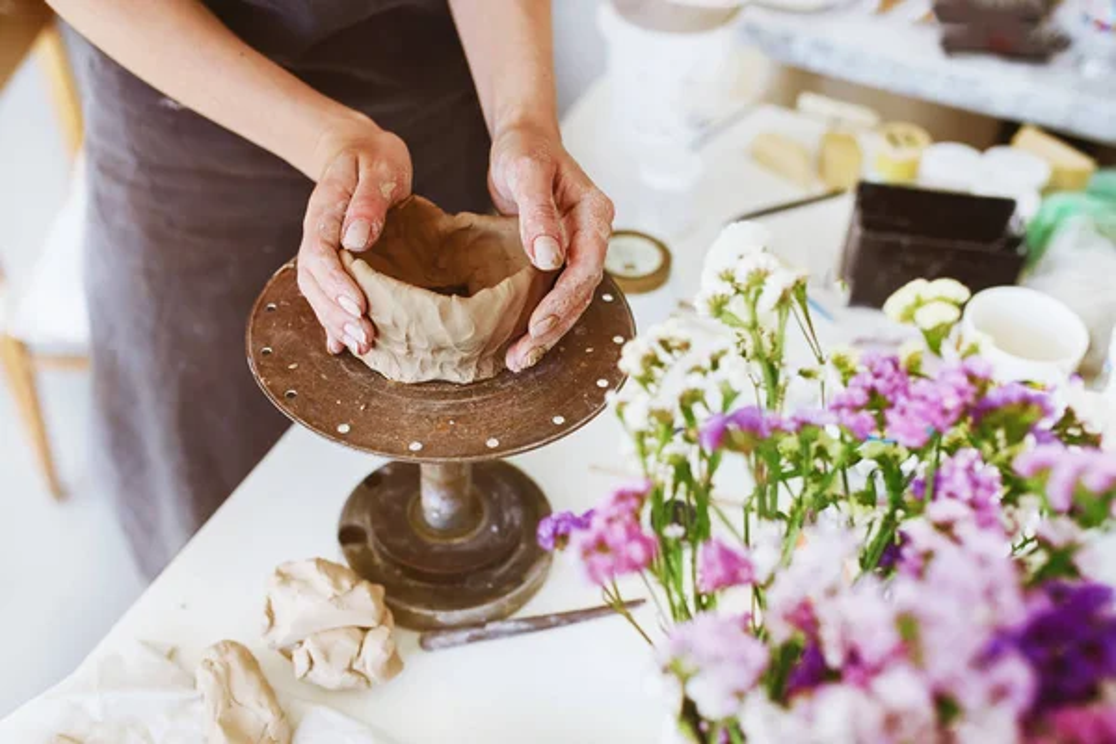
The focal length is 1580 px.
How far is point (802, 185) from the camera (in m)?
1.512
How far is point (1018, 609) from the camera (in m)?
0.668
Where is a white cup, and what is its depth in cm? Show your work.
Pixel: (1025, 333)
Endpoints: (966, 307), (1083, 358)
Apparent span = sqrt((1083 - 966)^2 + (358 - 307)^2) = 128 px
True span: about 9.8 cm
Distance = focal length * true span / apparent span = 1580 * 9.8 / 128 = 121.0 cm
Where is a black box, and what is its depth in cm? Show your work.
Pixel: (927, 240)
Endpoints: (845, 244), (1022, 237)
Apparent span = sqrt((1022 - 845)^2 + (244 - 237)^2) = 177 px
True span: about 14.7 cm
Distance = focal length * true span / apparent span = 1580 * 14.7 / 177 = 131.2 cm
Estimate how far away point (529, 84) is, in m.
1.189
